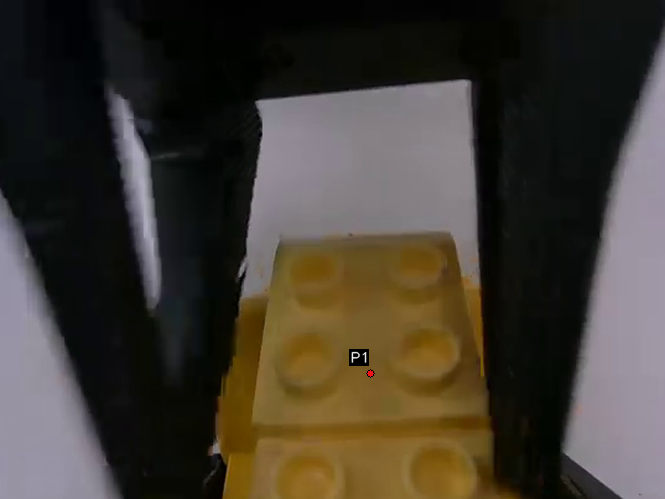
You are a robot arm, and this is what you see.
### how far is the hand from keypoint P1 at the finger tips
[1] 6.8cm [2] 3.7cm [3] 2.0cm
[2]

